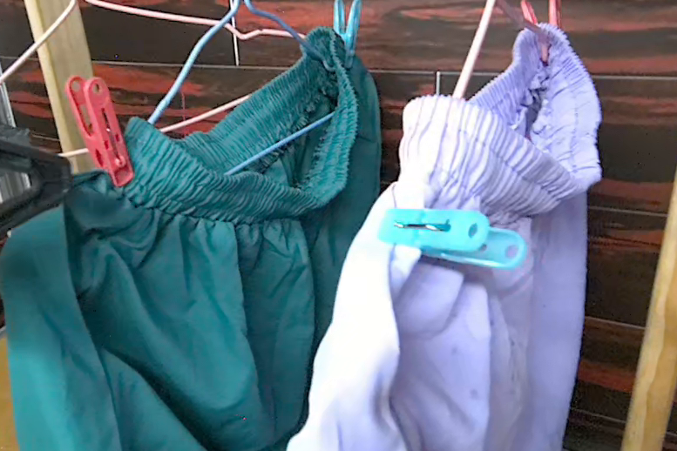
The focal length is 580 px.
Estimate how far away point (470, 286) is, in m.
0.252
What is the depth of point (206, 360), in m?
0.376
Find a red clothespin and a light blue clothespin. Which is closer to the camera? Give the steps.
Red clothespin: at (90, 92), depth ≈ 29.2 cm
Light blue clothespin: at (450, 233), depth ≈ 19.8 cm
Comparison: 19.8 < 29.2
Closer: light blue clothespin
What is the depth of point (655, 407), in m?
0.299
